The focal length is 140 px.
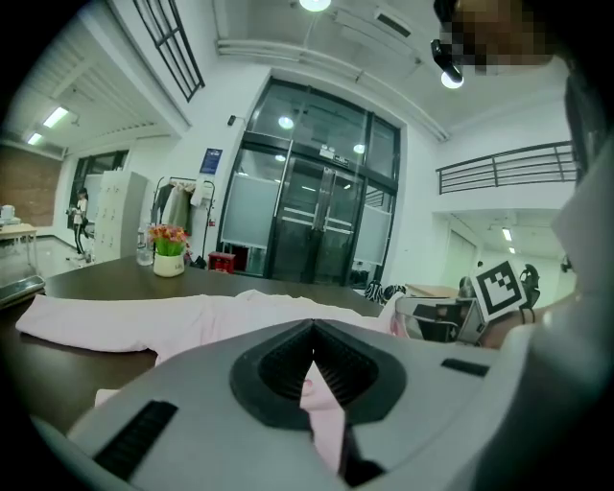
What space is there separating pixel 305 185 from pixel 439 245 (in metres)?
3.955

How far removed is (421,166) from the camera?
2.883m

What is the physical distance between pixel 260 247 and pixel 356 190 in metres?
2.248

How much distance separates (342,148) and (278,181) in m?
1.632

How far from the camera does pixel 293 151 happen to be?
2443 mm

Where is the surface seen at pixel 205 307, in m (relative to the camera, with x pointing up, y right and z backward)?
(-0.157, -0.270, -0.315)

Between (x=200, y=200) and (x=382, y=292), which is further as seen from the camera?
(x=382, y=292)

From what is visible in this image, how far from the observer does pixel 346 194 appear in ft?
9.221

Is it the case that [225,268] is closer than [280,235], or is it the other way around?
[225,268]

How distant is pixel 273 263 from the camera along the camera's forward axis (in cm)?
264.1

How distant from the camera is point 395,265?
292.1 cm

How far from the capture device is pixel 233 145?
1971 millimetres

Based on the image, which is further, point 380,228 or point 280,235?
point 380,228

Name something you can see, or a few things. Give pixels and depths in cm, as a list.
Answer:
- robe (192, 316): 26.1 cm

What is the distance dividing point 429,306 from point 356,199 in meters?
3.018

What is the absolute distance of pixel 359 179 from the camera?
2837mm

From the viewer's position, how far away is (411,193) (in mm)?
2855

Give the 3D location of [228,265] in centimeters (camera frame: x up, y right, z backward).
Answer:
(-25.7, -116.5, -192.9)
